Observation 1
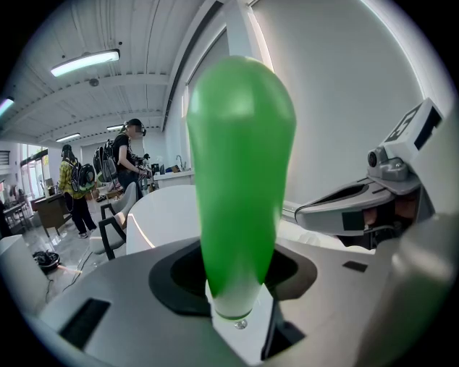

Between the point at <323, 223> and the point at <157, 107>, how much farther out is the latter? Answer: ~2.61 m
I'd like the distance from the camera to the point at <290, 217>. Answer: ~0.71 m
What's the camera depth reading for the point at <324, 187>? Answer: ~0.43 m
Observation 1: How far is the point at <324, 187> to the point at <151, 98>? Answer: ~3.93 m
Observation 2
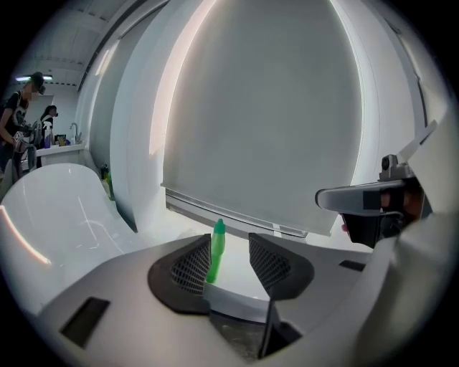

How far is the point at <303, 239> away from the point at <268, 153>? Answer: ~0.51 m
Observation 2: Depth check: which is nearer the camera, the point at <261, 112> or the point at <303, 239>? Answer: the point at <261, 112>
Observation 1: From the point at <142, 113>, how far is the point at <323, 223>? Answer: ~4.58 m
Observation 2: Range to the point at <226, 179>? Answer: ~0.38 m
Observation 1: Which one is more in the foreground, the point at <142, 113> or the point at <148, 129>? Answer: the point at <142, 113>
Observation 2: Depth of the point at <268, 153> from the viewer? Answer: ~0.33 m
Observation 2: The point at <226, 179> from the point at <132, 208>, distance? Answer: ~0.42 m
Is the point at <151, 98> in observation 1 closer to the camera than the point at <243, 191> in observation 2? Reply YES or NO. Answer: NO
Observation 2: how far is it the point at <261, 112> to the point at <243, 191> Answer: ~0.27 m
